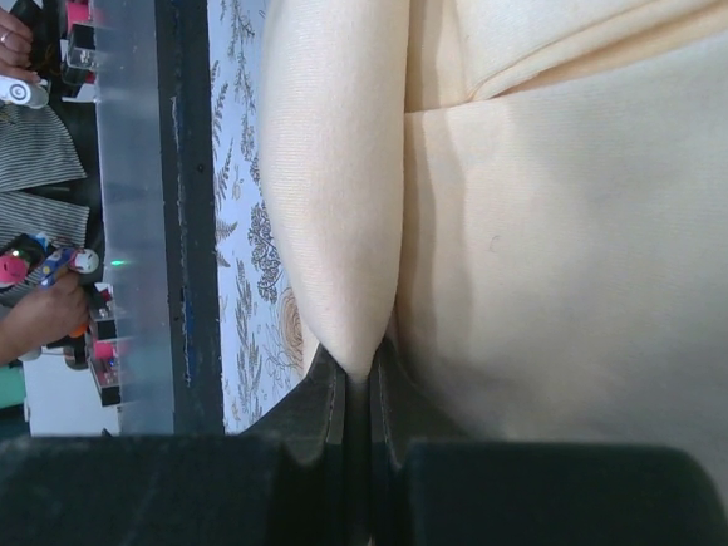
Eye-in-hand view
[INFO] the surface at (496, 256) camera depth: 11 cm
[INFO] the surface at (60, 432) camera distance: 200 cm
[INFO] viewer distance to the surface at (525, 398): 11 cm
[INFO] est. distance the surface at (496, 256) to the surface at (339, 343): 4 cm
